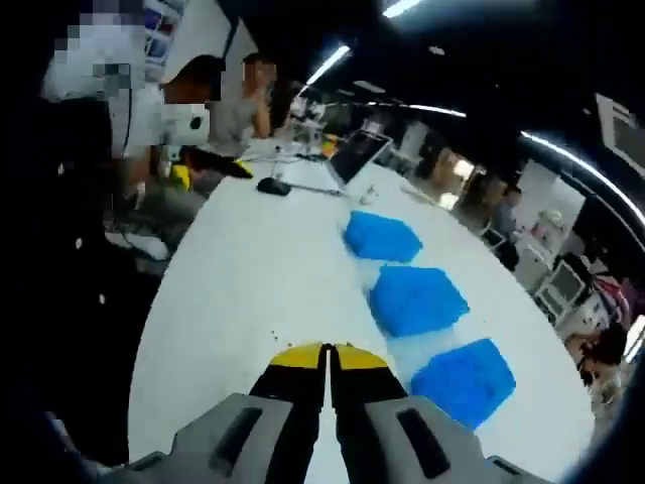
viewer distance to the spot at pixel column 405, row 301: 11.7 inches.
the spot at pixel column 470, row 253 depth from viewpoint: 27.7 inches.
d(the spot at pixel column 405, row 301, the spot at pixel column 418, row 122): 195.3 inches.
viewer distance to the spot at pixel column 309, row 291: 12.9 inches.
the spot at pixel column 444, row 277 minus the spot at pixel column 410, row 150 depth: -152.9 inches.
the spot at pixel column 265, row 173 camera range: 27.7 inches.
